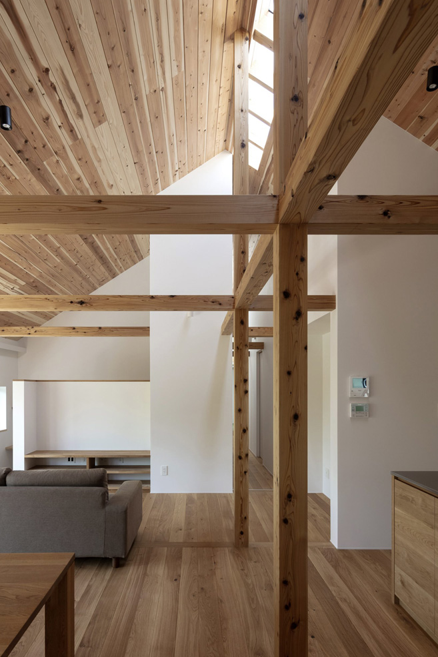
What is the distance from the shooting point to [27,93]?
3390mm

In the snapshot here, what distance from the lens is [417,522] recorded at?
2.87m

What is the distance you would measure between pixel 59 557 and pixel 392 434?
2.99 m

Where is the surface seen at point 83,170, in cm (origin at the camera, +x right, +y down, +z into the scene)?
(-130, -152, 475)

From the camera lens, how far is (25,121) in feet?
12.0

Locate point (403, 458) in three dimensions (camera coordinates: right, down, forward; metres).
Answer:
(1.57, 1.10, 4.17)

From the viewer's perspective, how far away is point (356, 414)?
4.16 metres

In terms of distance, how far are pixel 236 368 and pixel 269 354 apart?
12.9 feet

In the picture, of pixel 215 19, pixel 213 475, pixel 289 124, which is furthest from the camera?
pixel 213 475

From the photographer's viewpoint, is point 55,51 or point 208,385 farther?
point 208,385

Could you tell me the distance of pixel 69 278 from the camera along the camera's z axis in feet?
24.4

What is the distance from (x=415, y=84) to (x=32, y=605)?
399 cm

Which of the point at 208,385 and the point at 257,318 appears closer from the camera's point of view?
the point at 208,385

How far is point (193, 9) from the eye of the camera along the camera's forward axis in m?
3.76

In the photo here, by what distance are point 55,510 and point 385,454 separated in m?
2.73

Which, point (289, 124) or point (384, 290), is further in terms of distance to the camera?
point (384, 290)

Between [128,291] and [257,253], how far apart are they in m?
6.23

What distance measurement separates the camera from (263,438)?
28.3 ft

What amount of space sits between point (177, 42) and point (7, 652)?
410 cm

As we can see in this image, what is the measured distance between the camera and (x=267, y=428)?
8.56 m

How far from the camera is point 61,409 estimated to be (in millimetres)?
8401

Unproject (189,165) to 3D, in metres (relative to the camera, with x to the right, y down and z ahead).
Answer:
(-0.40, -2.17, 6.61)

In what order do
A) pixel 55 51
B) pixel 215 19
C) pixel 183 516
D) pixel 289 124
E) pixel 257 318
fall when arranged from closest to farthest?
pixel 289 124, pixel 55 51, pixel 215 19, pixel 183 516, pixel 257 318
